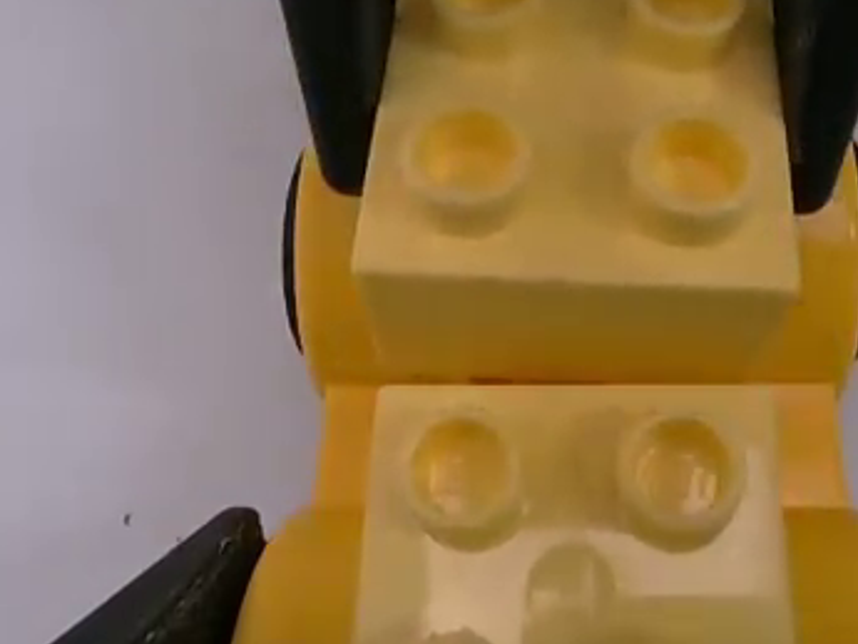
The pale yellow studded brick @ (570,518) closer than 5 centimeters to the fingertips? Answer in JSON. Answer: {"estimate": true}
